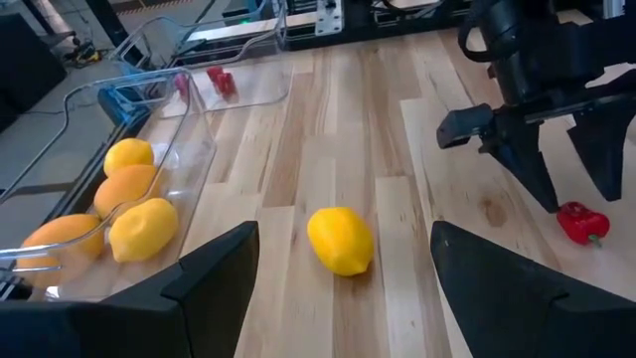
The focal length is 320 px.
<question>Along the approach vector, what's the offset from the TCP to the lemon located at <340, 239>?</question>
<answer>Roughly 13.0 centimeters</answer>
